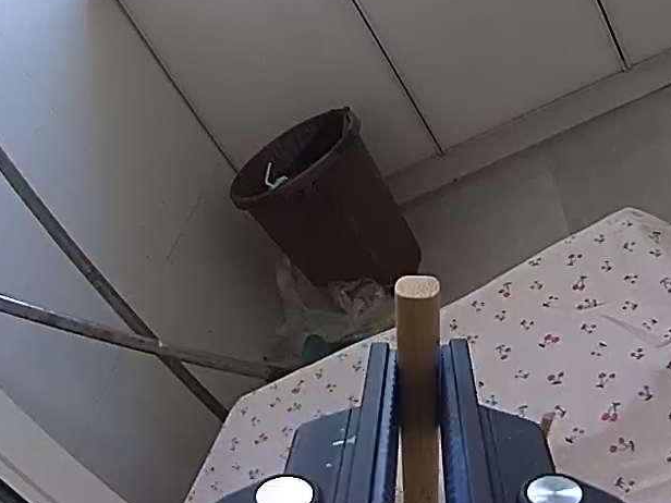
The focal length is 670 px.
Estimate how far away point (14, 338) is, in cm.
68.1
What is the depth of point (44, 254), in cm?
78.2
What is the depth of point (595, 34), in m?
1.217
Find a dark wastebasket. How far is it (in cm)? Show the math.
Location: (332, 215)
Edges: (271, 239), (386, 184)
Span in the image = √((386 − 271)² + (239 − 184)²) = 127 px
True span ≈ 21.9 cm
Distance = focal length × true span / span in the image = 670 × 21.9 / 127 = 115.5 cm
